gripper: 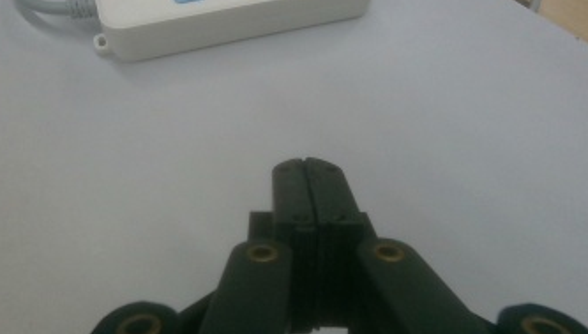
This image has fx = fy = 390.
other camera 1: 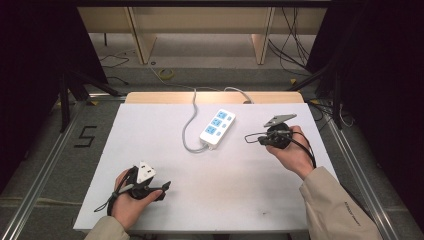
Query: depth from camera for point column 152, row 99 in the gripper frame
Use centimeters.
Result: 21.3
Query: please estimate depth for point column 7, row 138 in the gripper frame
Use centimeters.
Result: 19.2
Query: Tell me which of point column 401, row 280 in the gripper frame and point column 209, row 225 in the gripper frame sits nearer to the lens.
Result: point column 401, row 280 in the gripper frame
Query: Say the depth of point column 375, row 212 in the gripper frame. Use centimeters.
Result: 20.3
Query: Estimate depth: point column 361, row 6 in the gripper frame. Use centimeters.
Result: 24.8
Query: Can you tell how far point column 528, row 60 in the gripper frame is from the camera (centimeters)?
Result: 26.2
